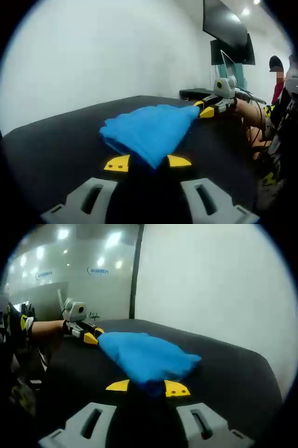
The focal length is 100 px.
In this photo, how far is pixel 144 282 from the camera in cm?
91.4

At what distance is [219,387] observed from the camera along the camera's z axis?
0.391 feet

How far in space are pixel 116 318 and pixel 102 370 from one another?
0.991 metres

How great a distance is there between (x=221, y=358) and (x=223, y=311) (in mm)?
324

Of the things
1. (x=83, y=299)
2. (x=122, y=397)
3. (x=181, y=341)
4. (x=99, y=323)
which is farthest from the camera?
(x=83, y=299)

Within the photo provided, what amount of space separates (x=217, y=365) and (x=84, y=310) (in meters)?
0.440

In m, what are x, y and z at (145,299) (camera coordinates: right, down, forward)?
(-0.026, -0.363, 0.933)

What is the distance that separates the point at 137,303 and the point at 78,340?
0.853 metres

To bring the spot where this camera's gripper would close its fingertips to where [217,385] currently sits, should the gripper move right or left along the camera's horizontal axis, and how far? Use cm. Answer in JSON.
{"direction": "right", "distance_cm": 11.1}

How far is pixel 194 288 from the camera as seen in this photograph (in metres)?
0.521

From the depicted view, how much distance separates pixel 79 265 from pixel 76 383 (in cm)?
110.3

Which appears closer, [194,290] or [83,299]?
[194,290]

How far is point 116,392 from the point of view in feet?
0.258

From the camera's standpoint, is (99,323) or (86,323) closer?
(86,323)

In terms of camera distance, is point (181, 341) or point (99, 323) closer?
point (181, 341)

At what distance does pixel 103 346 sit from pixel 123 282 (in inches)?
39.56

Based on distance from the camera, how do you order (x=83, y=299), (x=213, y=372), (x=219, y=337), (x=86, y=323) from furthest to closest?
(x=83, y=299)
(x=219, y=337)
(x=86, y=323)
(x=213, y=372)

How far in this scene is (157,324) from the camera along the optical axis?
2.610 feet

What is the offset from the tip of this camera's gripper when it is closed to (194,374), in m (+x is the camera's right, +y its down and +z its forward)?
(0.078, 0.019, 0.034)

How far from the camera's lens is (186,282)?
56.0 cm

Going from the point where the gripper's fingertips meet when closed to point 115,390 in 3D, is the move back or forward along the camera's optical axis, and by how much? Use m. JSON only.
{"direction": "back", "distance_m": 0.044}

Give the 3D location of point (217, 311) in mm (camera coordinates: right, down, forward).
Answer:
(383, -134, 432)

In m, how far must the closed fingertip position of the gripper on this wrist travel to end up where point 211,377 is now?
0.118

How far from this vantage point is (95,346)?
26.4 cm

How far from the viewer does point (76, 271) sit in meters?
0.625

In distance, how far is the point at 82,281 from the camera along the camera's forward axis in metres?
0.717

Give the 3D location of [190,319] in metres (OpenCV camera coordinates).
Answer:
(0.274, -0.106, 0.589)
